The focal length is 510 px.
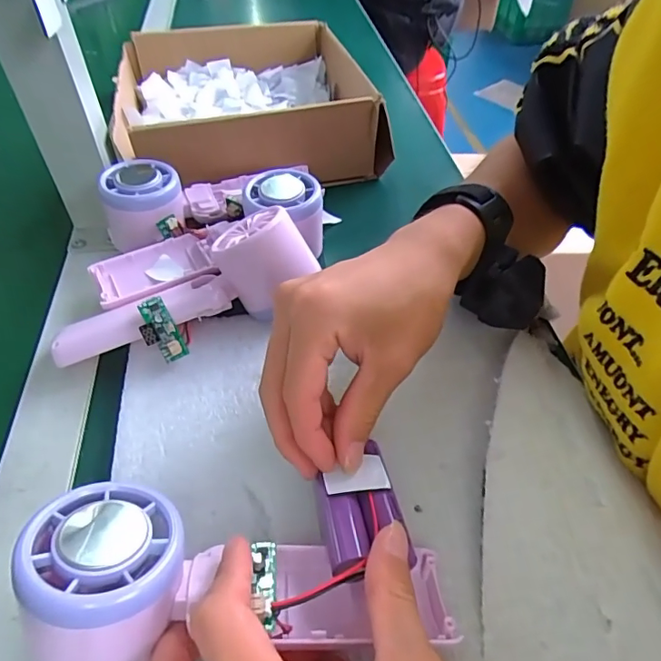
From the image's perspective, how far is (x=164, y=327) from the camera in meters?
0.298

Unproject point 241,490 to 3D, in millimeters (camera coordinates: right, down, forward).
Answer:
(-45, 82, 257)

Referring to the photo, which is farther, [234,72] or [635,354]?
[234,72]

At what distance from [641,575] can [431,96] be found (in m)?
1.382

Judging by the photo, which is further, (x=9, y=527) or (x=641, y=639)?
(x=9, y=527)

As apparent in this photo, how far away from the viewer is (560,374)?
0.299m

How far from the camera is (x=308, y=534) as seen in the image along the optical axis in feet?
0.808

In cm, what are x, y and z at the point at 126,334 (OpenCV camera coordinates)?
(-12.1, 0.2, 29.9)

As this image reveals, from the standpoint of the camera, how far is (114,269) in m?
0.349

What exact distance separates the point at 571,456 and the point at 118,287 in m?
0.299

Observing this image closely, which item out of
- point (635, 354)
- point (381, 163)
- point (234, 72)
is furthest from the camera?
point (234, 72)

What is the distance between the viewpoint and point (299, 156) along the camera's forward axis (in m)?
0.427

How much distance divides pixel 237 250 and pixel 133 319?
0.074 metres

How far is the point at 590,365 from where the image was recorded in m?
0.268

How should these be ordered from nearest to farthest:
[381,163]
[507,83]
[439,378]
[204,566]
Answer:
1. [204,566]
2. [439,378]
3. [381,163]
4. [507,83]

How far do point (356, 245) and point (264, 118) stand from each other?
123 millimetres

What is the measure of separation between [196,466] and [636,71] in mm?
290

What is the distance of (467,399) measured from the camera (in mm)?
297

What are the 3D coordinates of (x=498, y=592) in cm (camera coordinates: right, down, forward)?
(7.2, 11.2, 21.6)

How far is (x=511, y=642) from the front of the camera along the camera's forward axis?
20.8cm

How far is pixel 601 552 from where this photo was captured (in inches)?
8.72

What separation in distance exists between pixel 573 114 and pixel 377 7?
1.083 m

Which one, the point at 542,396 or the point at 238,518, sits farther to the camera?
the point at 542,396
